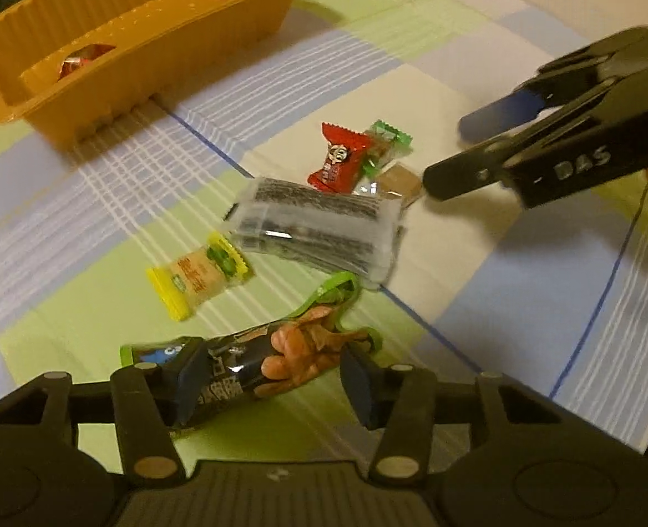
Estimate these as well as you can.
Operator: Which would the camera see as farther away: the green snack packet seen at 266,357 or the yellow cracker seen at 200,278?
Robot: The yellow cracker, by depth.
Operator: Which would the camera see as farther away: the grey seaweed pack seen at 315,229 or the green candy seen at 385,146?
Robot: The green candy, by depth.
Operator: Which would the camera see as farther away: the spot at pixel 327,360 or the red candy seen at 340,157?
Robot: The red candy seen at 340,157, by depth.
Operator: Which would the camera see as farther away: the spot at pixel 414,198 or the spot at pixel 81,380?
Robot: The spot at pixel 414,198, by depth.
Operator: Which would the camera see as farther away: the spot at pixel 380,70 or the spot at pixel 137,273?
Robot: The spot at pixel 380,70, by depth.
